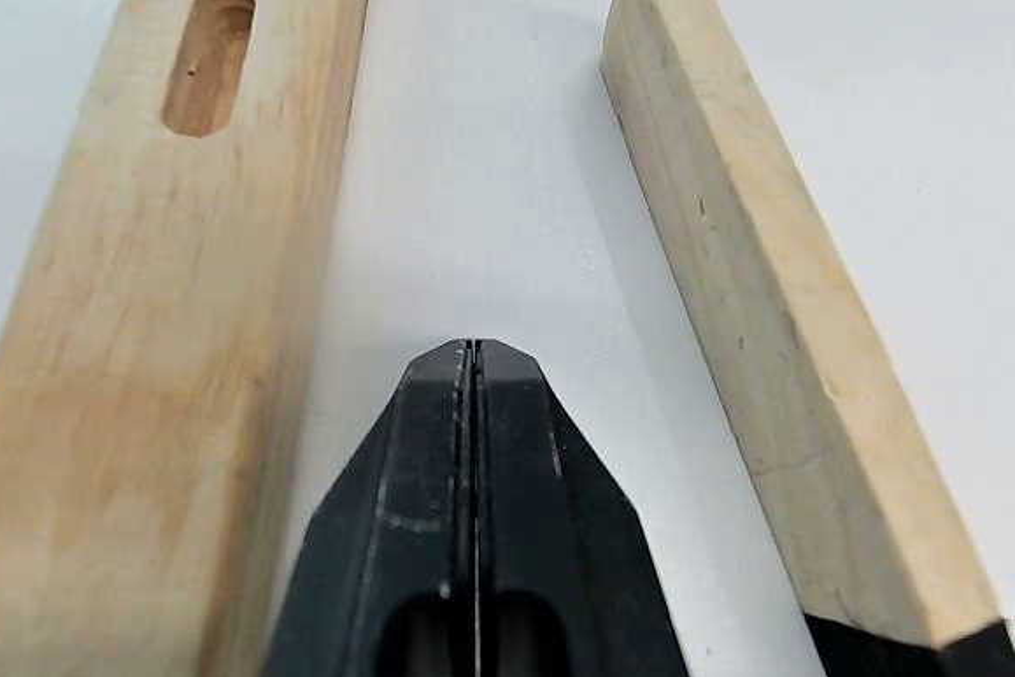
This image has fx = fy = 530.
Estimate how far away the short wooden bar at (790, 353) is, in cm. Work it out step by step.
True size ≈ 2.7 cm
Edges: (715, 383), (871, 322)
Size in the image = √((871 - 715)² + (383 - 322)²) = 168 px
Distance from the camera = focal length × true size / size in the image = 530 × 2.7 / 168 = 8.5 cm
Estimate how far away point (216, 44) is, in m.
0.097
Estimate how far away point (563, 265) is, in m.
0.110
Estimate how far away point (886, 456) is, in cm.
7.3
